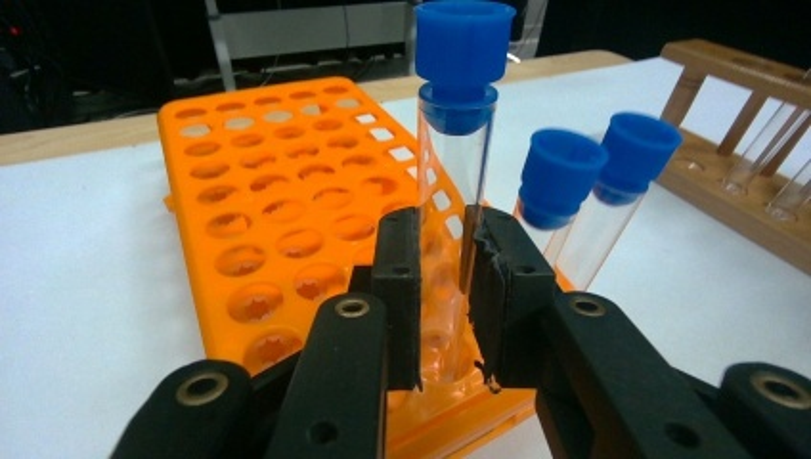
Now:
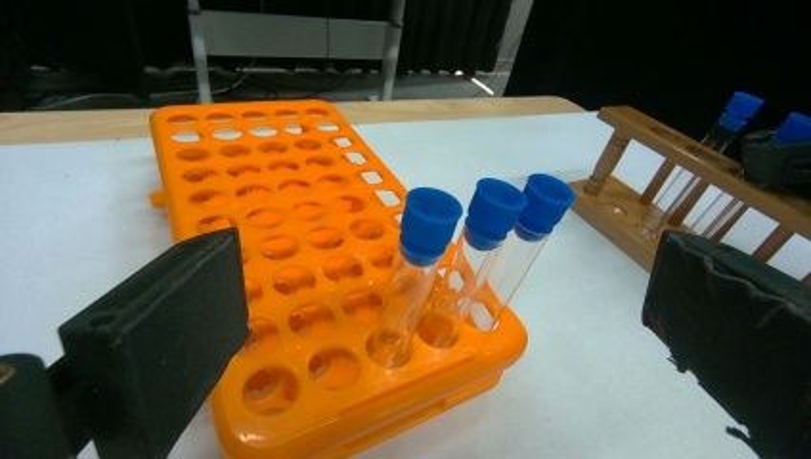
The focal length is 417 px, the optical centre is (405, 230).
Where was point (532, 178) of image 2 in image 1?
[616, 119]
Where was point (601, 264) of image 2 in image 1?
[680, 230]
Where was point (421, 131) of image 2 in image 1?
hidden
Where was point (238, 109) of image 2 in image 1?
[250, 97]
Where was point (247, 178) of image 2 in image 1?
[263, 169]
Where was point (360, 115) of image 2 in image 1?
[385, 94]
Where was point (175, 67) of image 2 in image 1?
[202, 76]
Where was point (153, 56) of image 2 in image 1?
[181, 66]
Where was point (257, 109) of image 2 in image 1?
[270, 94]
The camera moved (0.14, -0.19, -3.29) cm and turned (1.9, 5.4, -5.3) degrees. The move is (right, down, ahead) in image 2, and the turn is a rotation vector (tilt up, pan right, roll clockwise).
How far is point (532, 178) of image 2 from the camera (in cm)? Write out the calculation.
Same point in image 1: (616, 119)
Lens distortion: small
Without the rotation = (616, 119) rotated by (-1.9, -5.4, 5.3) degrees = (576, 155)
Parallax in x = 576 − 532 = 44 px
Pixels from centre = 576 − 405 = 171 px
Depth = (focal length × move right − pixels from centre × move ahead) ÷ parallax = (417 × 0.14 − 171 × (-3.29)) ÷ 44 = (58.38 − (-562.59)) ÷ 44 = 620.97 ÷ 44 = 14.1 cm
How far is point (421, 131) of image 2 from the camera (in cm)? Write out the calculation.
Same point in image 1: hidden, so can't triangulate
Depth by eye ≈ 42.6 cm
